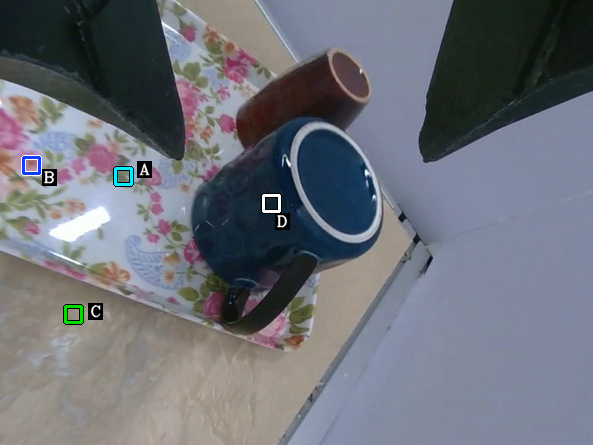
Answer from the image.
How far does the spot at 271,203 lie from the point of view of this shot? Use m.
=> 0.202 m
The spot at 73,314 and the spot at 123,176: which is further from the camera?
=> the spot at 123,176
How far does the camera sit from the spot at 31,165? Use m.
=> 0.196 m
